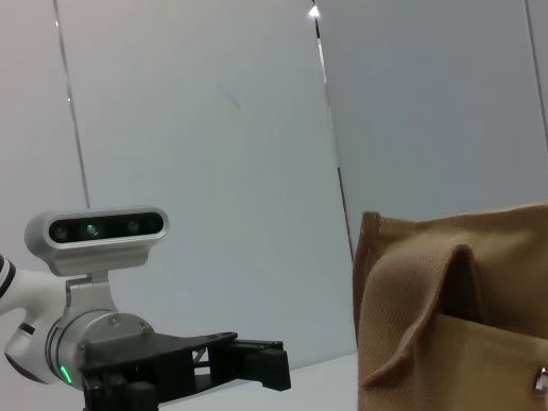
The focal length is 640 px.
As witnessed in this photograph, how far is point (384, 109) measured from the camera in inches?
36.09

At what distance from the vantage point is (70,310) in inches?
19.23

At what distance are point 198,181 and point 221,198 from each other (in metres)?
0.043

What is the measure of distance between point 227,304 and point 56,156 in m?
0.315

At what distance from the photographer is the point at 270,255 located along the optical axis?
0.979 metres

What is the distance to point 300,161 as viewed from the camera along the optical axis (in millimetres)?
1006

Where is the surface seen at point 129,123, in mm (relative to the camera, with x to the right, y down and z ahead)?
(-201, -114, 904)

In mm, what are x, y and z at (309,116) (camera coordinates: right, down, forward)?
(56, -141, 1015)

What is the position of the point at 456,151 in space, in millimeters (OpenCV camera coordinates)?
(230, -68, 811)

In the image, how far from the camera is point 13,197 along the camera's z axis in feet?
2.757

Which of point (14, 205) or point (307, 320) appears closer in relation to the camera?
point (14, 205)

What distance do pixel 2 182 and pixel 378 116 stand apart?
1.691ft

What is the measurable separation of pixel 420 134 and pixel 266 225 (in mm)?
269

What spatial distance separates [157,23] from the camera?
0.928m

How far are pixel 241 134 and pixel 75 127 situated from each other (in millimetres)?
236

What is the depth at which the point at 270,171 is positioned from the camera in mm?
985

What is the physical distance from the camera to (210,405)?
87.1 cm

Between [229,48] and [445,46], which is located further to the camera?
[229,48]

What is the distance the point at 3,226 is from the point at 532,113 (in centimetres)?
65.3

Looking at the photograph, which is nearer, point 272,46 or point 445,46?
point 445,46

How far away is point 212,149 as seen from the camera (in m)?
0.950
